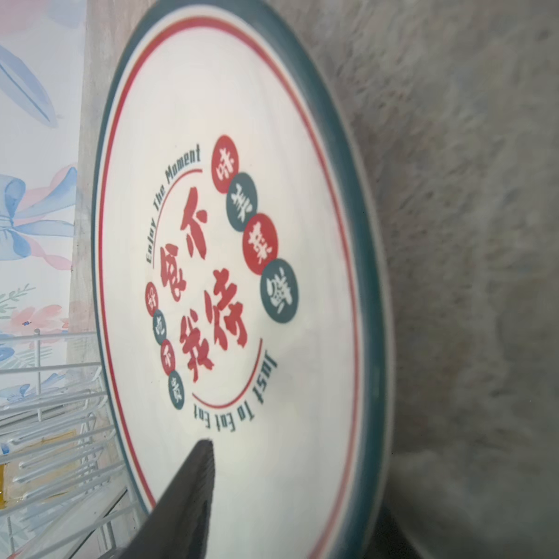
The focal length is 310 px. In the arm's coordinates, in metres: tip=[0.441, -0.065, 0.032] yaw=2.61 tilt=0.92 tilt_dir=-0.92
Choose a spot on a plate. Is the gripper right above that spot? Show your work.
Plate: pixel (242, 305)
Where the gripper would land: (286, 446)
Error right in the picture ~ -0.025 m
Error up in the picture ~ 0.039 m
Picture right, in the arm's axes = (cos(yaw), sin(yaw)) = (cos(2.61), sin(2.61)) = (-0.862, 0.507)
Picture up, in the arm's axes = (-sin(yaw), cos(yaw)) = (-0.507, -0.862)
Move = error right * picture right + error up * picture up = -0.025 * (-0.862, 0.507) + 0.039 * (-0.507, -0.862) = (0.002, -0.046) m
Target = tip + move = (0.441, -0.065) + (0.002, -0.046) = (0.443, -0.111) m
Distance to move = sqrt(0.002**2 + (-0.046)**2) = 0.046 m
Lined up (within 0.02 m)? 0.046 >= 0.02, so no
